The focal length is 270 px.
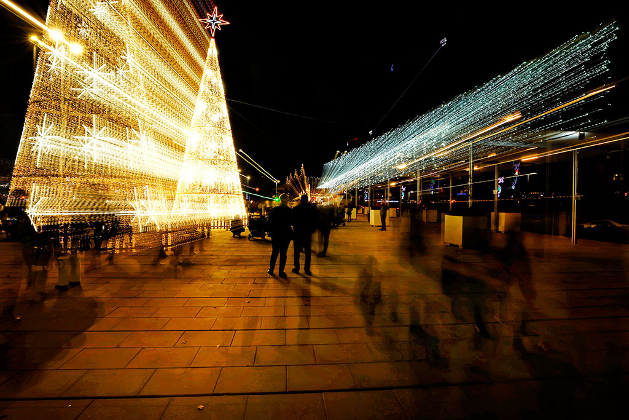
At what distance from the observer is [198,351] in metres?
2.79

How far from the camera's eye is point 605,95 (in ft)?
23.0

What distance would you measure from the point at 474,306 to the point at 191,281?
16.0ft

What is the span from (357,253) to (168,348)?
240 inches

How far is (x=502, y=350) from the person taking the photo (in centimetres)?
282

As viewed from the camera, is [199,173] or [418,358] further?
[199,173]

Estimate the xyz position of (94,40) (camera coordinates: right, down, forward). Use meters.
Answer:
(-5.89, -4.54, 7.25)

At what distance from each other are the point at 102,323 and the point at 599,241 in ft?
50.9

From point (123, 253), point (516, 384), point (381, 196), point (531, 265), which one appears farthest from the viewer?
point (381, 196)

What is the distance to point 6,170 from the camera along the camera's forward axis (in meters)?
11.0

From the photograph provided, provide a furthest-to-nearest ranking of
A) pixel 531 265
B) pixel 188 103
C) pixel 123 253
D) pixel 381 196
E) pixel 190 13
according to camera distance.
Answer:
1. pixel 381 196
2. pixel 188 103
3. pixel 190 13
4. pixel 123 253
5. pixel 531 265

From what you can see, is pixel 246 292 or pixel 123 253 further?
pixel 123 253

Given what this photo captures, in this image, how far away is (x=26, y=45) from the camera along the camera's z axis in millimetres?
7312

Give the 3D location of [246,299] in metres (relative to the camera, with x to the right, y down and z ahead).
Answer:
(-1.09, 1.42, 4.30)

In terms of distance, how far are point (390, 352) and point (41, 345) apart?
3.65 m

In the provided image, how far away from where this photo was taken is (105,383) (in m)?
2.27

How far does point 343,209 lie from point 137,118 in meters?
13.4

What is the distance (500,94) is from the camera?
31.2 ft

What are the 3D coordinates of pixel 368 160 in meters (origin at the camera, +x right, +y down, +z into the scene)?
(5.06, -4.57, 25.14)

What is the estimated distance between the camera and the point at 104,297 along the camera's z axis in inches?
170

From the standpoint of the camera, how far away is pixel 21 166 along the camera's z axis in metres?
6.86

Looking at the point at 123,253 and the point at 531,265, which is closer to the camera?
the point at 531,265

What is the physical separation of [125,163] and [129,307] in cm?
630
